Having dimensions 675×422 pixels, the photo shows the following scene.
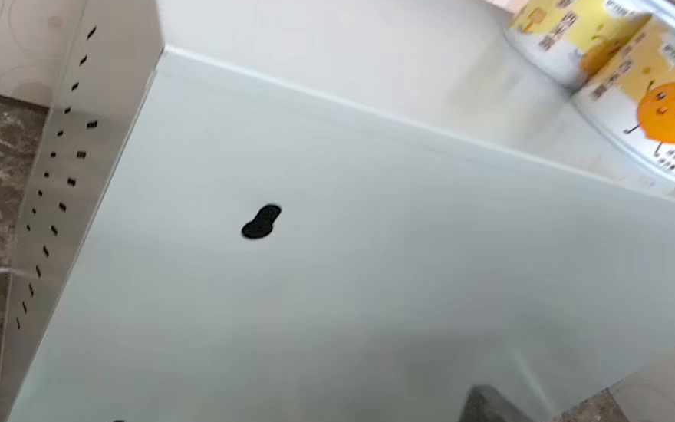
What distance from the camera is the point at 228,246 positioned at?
23.9cm

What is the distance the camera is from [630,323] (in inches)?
18.69

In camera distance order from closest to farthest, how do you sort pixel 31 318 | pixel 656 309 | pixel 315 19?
pixel 315 19
pixel 31 318
pixel 656 309

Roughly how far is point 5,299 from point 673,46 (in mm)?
503

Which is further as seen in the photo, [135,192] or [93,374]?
[93,374]

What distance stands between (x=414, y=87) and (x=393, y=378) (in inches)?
9.67

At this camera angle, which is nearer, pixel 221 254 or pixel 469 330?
pixel 221 254

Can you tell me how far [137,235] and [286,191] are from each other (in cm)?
6.6

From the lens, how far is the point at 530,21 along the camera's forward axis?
15.46 inches

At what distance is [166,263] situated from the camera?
0.767ft

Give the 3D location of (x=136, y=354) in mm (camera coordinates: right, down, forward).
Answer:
(-114, 76, 289)

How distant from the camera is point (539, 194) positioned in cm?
28.9

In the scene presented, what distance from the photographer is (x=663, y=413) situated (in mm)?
914

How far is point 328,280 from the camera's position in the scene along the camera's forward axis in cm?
28.9

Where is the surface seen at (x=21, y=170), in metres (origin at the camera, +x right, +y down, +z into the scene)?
(-0.335, -0.035, 0.489)

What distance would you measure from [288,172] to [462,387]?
32.6cm

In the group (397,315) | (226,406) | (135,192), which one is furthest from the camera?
(226,406)

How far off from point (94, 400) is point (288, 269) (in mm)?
157

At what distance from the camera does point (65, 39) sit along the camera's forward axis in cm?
53.6

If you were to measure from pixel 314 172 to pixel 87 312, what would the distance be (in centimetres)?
13.1

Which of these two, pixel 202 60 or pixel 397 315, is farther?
pixel 397 315

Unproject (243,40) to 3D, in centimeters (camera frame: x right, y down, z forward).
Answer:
(-3.4, -5.9, 18.3)

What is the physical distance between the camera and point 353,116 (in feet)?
0.666
